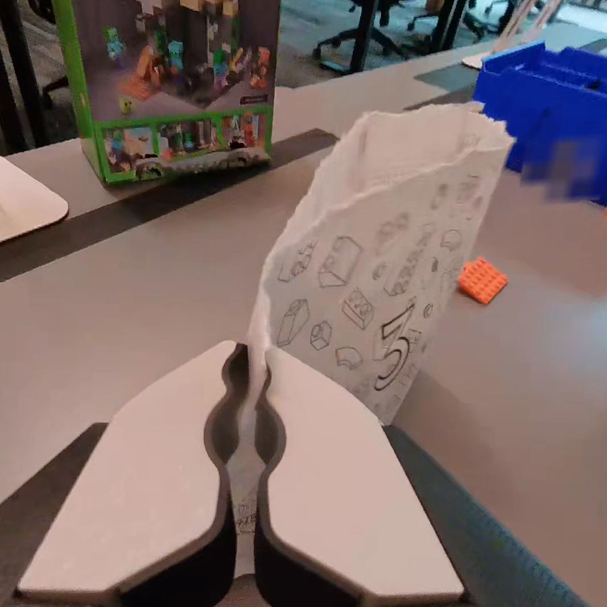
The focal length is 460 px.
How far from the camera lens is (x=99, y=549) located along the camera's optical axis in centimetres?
6.0

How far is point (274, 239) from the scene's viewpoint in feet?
1.445

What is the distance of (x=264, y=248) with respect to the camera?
1.397 feet

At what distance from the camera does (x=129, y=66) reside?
43.0 cm

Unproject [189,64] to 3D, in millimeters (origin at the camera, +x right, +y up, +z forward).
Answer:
(-111, 213, 459)

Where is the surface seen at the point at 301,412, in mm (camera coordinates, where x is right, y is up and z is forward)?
(-1, -24, 96)

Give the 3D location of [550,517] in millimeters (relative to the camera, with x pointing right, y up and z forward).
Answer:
(138, -123, 259)

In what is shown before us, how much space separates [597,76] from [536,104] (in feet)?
0.655

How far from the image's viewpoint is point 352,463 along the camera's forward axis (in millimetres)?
83

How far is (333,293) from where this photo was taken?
0.160 meters

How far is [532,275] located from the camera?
1.498ft

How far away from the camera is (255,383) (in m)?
0.116

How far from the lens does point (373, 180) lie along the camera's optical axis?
171mm
